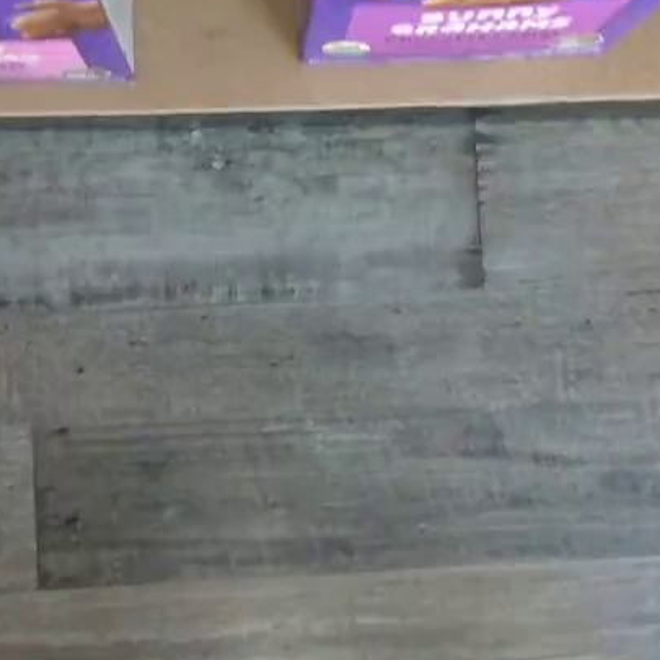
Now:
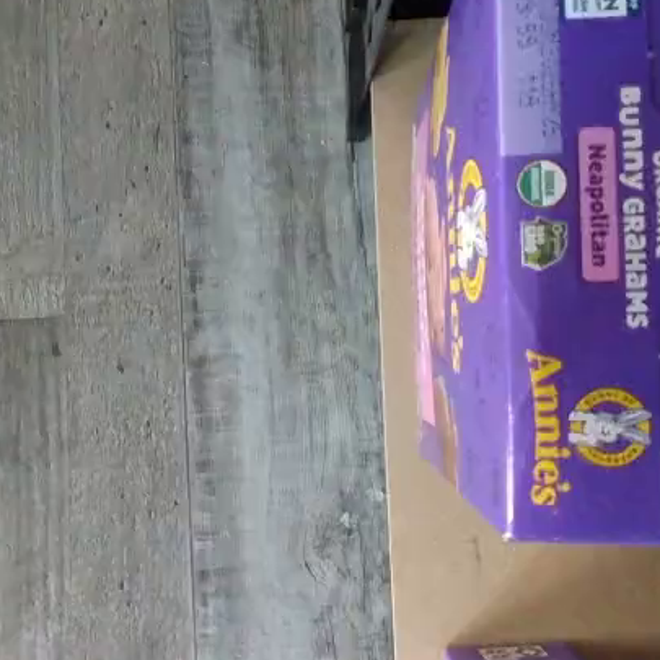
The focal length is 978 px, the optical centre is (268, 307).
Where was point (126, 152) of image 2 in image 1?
out of view
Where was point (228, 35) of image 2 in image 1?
out of view
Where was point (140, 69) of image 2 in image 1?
out of view
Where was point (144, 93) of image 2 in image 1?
out of view
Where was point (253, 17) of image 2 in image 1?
out of view
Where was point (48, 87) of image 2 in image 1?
out of view
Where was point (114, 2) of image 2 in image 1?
out of view
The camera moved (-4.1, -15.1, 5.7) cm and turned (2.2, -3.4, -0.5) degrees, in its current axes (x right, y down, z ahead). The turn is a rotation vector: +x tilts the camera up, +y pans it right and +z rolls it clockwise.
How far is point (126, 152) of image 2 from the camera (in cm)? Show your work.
Same point in image 1: out of view, so can't triangulate
Depth by eye ≈ 42.6 cm
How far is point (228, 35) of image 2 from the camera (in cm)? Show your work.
Same point in image 1: out of view, so can't triangulate
Depth by eye ≈ 42.9 cm
